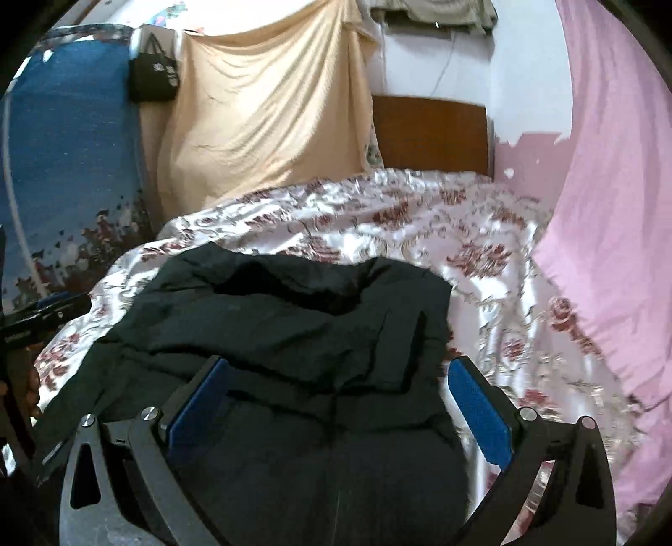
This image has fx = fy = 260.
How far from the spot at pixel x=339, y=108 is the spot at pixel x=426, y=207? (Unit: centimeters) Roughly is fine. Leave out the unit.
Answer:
87
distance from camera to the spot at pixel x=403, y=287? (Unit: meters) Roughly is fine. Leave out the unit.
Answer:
0.34
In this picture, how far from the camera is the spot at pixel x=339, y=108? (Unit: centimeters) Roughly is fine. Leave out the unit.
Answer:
118
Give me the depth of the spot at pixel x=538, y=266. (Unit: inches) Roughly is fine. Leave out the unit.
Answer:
16
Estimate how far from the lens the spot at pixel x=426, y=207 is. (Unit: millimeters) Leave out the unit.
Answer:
761
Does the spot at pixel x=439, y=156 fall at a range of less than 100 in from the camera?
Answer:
yes
